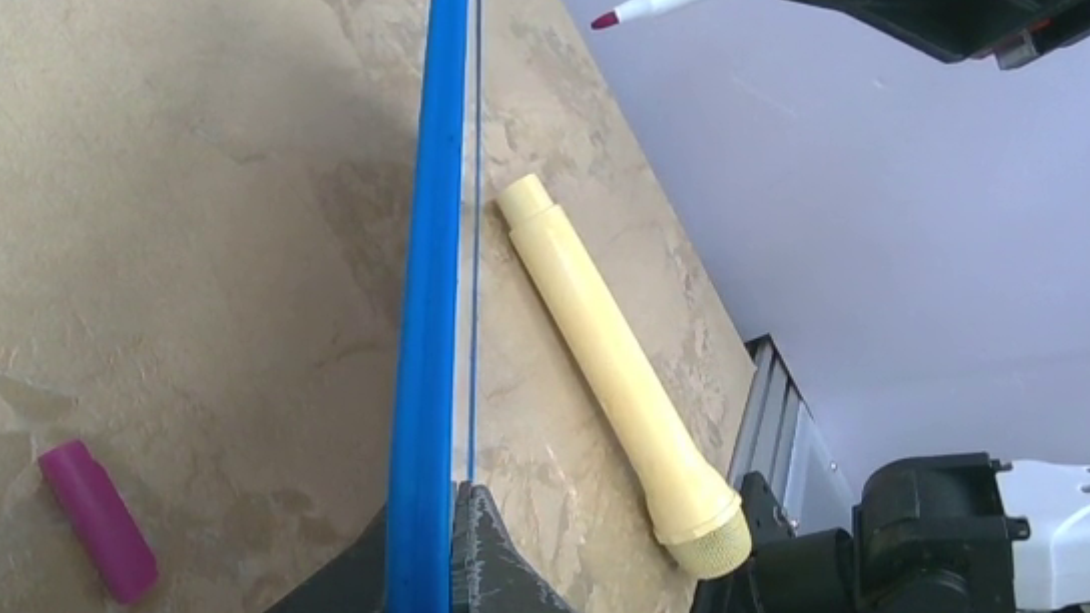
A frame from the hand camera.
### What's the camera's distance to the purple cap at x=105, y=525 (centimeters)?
~19.1cm

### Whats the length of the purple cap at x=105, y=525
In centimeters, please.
~4.1cm

